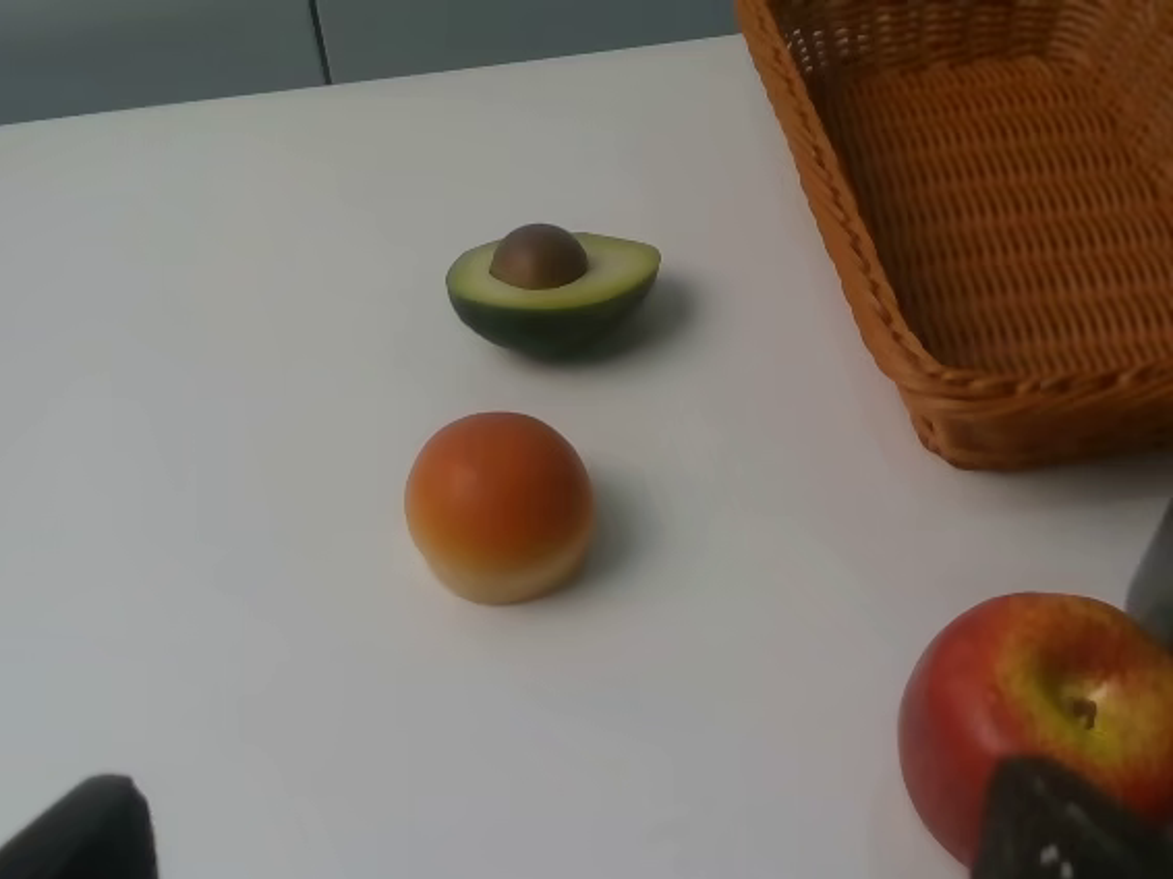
Q: Estimate depth: the orange wicker basket seen at [981, 144]. Round it. Say it as you would aloud.
A: Twenty-three inches.
Q: If I drew a straight line from the orange wicker basket seen at [981, 144] to the halved avocado seen at [554, 322], how long would it be? Round it. Say it as you would aloud.
A: Nine inches.
Q: Would the orange-red round fruit seen at [498, 496] go between two walls 1.8 inches apart? Answer yes or no.
A: No.
